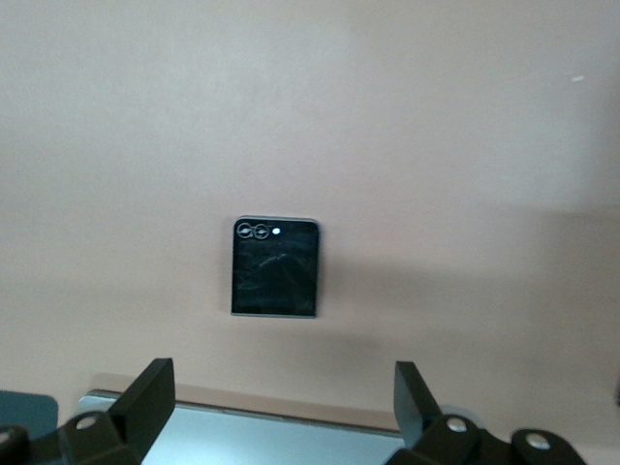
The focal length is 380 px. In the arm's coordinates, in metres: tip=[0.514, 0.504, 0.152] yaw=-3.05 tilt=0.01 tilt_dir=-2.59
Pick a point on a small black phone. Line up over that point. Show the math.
Small black phone: pixel (275, 267)
Where the gripper would land: (295, 284)
Gap right in the image ≈ -0.017 m
Gap up in the image ≈ 0.015 m
Image right, in the arm's axes = (cos(yaw), sin(yaw)) = (cos(-3.05), sin(-3.05)) = (-0.996, -0.091)
Image up, in the arm's axes = (-sin(yaw), cos(yaw)) = (0.091, -0.996)
Move = gap right × image right + gap up × image up = -0.017 × (-0.996, -0.091) + 0.015 × (0.091, -0.996) = (0.018, -0.013) m
Goal = tip + move = (0.514, 0.504) + (0.018, -0.013) = (0.532, 0.491) m
Distance to move = √(0.018² + (-0.013)²) = 0.022 m
Lined up to begin with (within 0.02 m)? 0.022 ≥ 0.02, so no
